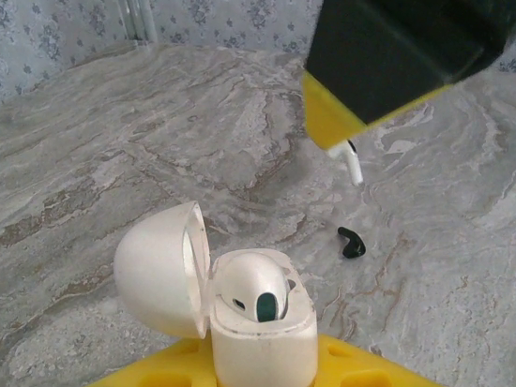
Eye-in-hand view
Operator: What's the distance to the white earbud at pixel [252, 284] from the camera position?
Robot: approximately 6.5 cm
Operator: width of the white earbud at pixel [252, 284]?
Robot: approximately 1.5 cm
